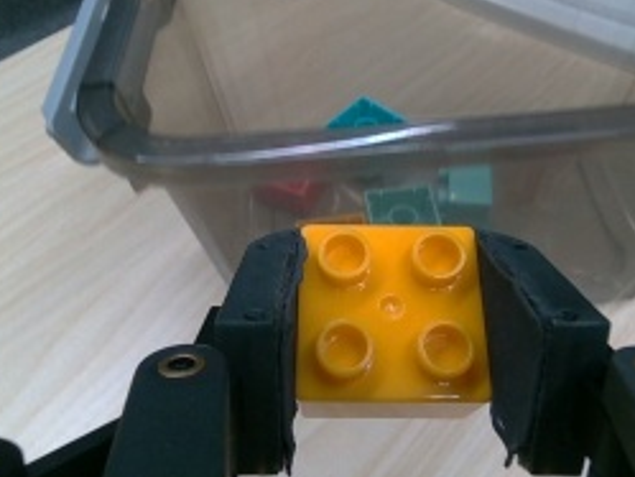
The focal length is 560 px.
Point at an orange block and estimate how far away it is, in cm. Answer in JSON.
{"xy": [394, 360], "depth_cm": 9.5}
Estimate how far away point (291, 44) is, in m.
0.279
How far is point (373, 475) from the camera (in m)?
0.215
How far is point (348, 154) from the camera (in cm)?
13.8
